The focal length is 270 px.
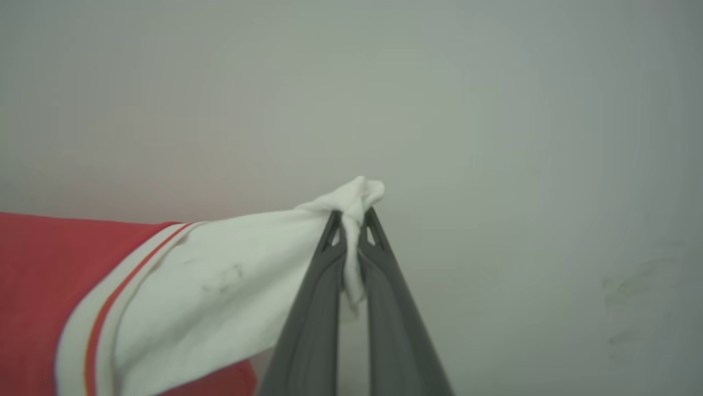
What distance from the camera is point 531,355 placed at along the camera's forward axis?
0.324 metres

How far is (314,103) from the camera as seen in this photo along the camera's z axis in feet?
0.766

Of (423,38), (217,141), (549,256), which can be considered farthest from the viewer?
(549,256)

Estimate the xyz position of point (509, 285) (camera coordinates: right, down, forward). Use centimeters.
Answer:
(17.6, 10.0, 29.1)

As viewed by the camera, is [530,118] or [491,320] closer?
[530,118]

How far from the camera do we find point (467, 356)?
32.4 cm

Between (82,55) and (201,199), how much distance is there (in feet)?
0.525

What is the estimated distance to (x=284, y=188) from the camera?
0.850ft

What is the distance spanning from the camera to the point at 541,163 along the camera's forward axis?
9.72 inches

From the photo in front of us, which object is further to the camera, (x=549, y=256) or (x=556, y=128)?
(x=549, y=256)

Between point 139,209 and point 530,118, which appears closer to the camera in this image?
point 530,118

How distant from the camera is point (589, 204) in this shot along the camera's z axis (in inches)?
10.21

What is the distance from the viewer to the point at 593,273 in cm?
28.5

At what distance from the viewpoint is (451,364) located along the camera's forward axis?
1.082 feet

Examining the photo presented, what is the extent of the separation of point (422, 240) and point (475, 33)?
189 millimetres

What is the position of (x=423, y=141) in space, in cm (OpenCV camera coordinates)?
(6.7, -4.8, 24.3)

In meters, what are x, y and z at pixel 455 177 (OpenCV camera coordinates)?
(0.099, -0.017, 0.253)

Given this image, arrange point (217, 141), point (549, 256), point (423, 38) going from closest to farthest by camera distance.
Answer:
point (423, 38) < point (217, 141) < point (549, 256)

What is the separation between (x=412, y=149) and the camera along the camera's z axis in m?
0.245

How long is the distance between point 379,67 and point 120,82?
0.229m

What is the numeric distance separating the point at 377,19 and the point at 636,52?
22.6 centimetres

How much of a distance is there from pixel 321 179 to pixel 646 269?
1.236 ft

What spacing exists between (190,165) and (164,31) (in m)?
0.114
